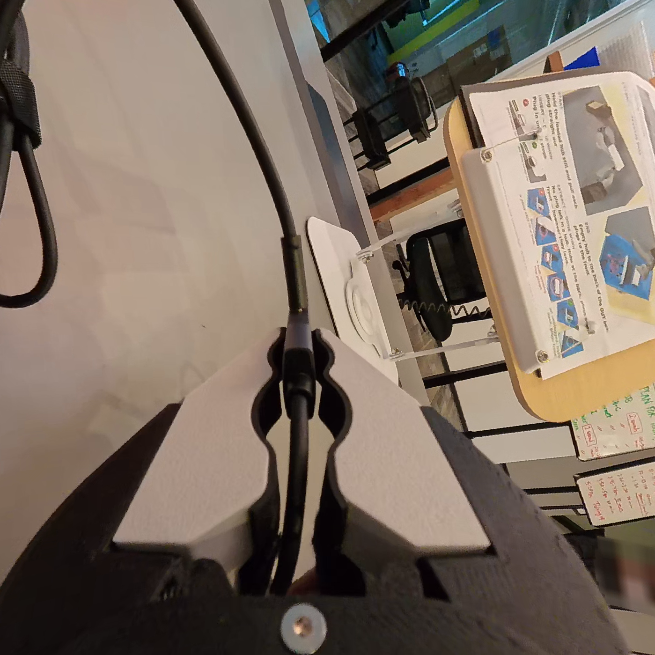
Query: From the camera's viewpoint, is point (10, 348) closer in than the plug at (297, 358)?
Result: No.
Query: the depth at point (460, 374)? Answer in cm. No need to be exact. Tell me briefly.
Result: In this image, the depth of point (460, 374) is roughly 206 cm.
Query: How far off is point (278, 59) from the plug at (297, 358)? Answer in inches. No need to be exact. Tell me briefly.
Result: A straight line from the plug at (297, 358) to point (278, 59) would be 20 in long.
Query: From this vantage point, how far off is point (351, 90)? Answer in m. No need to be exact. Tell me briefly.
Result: Point (351, 90) is at a depth of 4.31 m.
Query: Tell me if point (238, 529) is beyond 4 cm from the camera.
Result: Yes.
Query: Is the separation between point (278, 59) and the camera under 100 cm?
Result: Yes.
